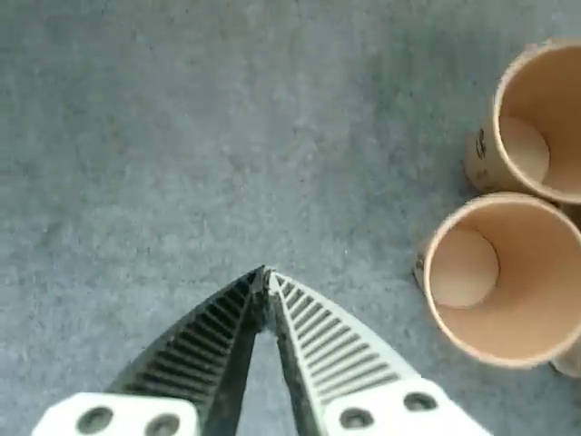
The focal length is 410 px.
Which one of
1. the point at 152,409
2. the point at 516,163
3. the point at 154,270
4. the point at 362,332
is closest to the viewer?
the point at 152,409

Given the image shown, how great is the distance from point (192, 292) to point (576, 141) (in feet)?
0.85

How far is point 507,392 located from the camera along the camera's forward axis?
263mm

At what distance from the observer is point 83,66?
305 mm

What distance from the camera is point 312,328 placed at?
10.2 centimetres

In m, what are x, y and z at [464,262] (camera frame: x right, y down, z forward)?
(0.113, 0.030, 0.268)

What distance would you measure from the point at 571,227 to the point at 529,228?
28 millimetres

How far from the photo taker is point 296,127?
0.29m

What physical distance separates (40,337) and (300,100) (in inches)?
10.02

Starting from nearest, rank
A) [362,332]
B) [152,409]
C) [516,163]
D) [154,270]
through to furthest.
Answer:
1. [152,409]
2. [362,332]
3. [516,163]
4. [154,270]

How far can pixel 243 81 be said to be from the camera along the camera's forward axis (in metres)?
0.29

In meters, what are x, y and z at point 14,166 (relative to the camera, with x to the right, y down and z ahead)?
(-0.206, -0.038, 0.308)

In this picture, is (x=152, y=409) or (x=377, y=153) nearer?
(x=152, y=409)

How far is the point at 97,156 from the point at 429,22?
0.826 ft

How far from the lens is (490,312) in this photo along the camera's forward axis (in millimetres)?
244

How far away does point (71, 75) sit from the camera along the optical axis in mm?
306

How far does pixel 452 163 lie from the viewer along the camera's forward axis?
27.3 centimetres

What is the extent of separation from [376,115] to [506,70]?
8.9cm

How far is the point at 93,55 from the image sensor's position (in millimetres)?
304

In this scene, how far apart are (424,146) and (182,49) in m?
0.18

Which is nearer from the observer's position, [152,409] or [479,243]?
[152,409]

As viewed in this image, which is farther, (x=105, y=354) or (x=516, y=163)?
(x=105, y=354)

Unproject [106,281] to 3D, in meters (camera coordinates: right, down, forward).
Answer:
(-0.132, 0.046, 0.296)
